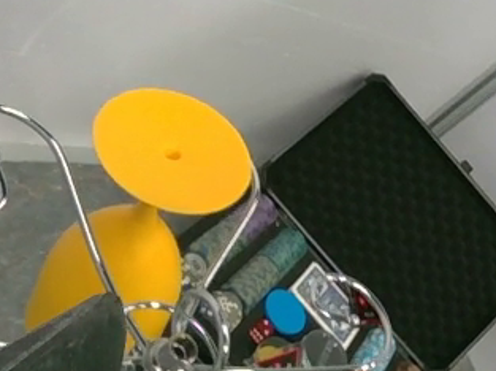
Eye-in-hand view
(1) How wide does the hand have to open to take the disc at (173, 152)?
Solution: 7 centimetres
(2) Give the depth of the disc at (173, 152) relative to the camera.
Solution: 33 centimetres
